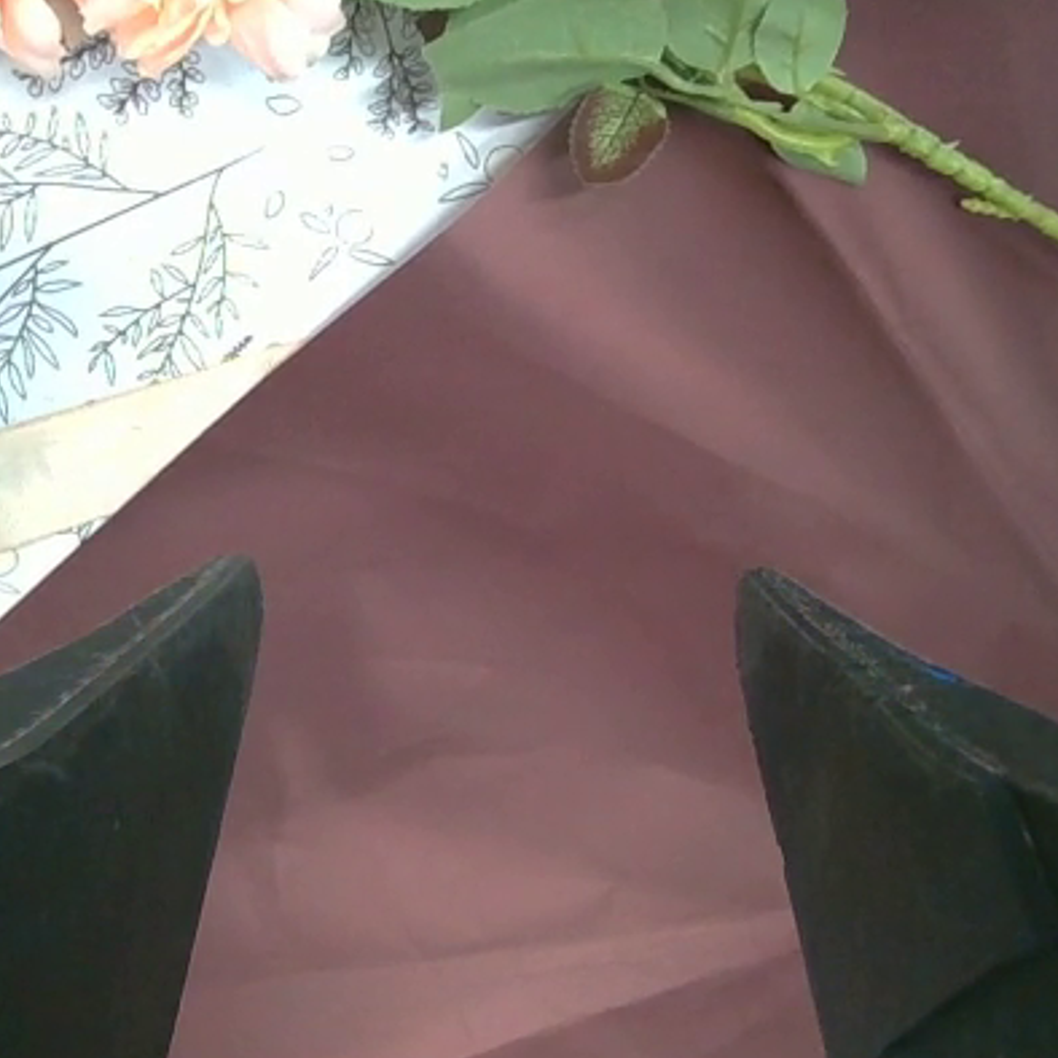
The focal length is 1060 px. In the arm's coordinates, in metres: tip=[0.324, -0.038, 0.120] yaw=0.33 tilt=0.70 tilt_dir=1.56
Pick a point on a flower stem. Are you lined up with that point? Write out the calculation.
Flower stem: pixel (992, 194)
Spot straight below the gripper: (381, 441)
Error right in the picture ≈ 0.151 m
Error up in the picture ≈ 0.056 m
Picture right, in the arm's axes = (cos(yaw), sin(yaw)) = (cos(0.33), sin(0.33)) = (0.946, 0.324)
Picture up, in the arm's axes = (-sin(yaw), cos(yaw)) = (-0.324, 0.946)
Move = error right × picture right + error up × picture up = 0.151 × (0.946, 0.324) + 0.056 × (-0.324, 0.946) = (0.125, 0.102) m
New position = tip + move = (0.324, -0.038) + (0.125, 0.102) = (0.449, 0.064) m
Distance to move = √(0.125² + 0.102²) = 0.161 m
Lined up (within 0.02 m)? 0.161 ≥ 0.02, so no
